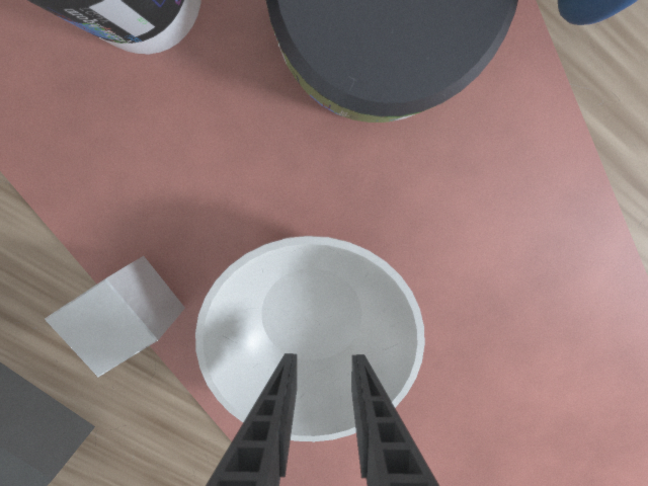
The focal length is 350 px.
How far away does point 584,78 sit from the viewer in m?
0.154

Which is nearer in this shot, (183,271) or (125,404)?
(183,271)

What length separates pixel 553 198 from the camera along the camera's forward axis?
0.165 metres

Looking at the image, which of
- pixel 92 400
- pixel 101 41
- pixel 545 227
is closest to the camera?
pixel 101 41

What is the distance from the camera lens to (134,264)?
15.7cm

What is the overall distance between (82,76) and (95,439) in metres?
0.189

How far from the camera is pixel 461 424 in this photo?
0.645 feet

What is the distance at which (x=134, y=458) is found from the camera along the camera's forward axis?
200 millimetres

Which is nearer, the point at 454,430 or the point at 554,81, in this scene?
the point at 554,81

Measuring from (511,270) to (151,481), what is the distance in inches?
9.16

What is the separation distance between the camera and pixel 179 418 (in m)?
0.194

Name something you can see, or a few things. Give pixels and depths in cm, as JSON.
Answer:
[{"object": "cube", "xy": [117, 316], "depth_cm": 14.1}, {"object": "bowl", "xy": [312, 324], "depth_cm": 17.5}]

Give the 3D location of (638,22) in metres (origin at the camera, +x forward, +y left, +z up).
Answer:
(0.149, -0.133, 0.093)

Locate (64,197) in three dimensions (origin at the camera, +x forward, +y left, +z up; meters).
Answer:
(0.160, 0.119, 0.021)

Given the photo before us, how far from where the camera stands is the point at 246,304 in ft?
0.544

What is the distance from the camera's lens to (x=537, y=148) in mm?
159

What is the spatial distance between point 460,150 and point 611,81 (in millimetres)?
71

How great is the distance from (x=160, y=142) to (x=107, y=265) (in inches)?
2.58
